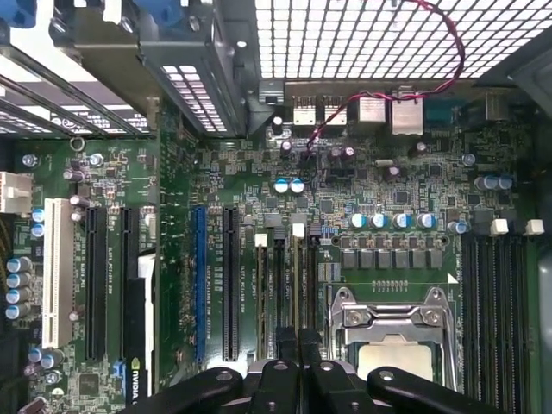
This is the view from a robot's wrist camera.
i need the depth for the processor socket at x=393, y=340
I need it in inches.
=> About 7.8 in from the camera.
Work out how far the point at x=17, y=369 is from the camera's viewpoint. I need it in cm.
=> Around 19.4 cm.
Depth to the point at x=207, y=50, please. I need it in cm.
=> I'd estimate 10.5 cm.
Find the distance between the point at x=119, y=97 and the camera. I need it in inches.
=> Depth: 5.7 in.
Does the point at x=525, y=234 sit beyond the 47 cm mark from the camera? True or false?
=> false
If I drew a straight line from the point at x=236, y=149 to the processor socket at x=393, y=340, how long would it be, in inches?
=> About 5.8 in apart.
